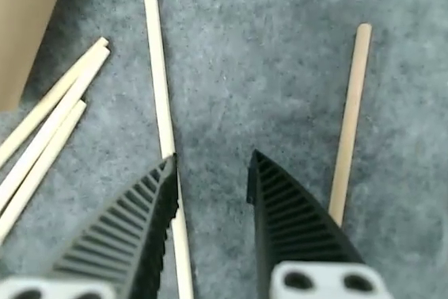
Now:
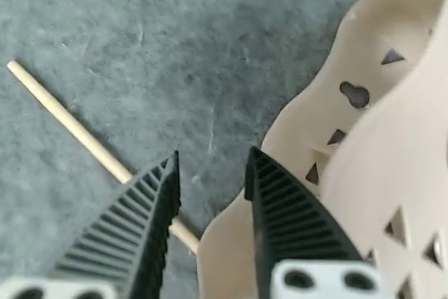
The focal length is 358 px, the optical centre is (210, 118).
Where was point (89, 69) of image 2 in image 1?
out of view
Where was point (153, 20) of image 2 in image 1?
out of view
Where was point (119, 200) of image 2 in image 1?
on the gripper
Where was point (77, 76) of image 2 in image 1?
out of view
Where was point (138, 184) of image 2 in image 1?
on the gripper
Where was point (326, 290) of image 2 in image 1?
on the gripper
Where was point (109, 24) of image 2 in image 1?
out of view
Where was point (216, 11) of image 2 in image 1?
out of view
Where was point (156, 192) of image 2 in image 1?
on the gripper
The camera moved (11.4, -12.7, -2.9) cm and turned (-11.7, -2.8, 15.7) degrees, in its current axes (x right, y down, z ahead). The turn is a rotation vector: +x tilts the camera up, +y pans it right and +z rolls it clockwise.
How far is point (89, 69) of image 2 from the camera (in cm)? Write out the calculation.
Same point in image 1: out of view, so can't triangulate
Depth by eye ≈ 15.5 cm
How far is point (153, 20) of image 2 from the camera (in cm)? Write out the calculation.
Same point in image 1: out of view, so can't triangulate
Depth by eye ≈ 15.2 cm
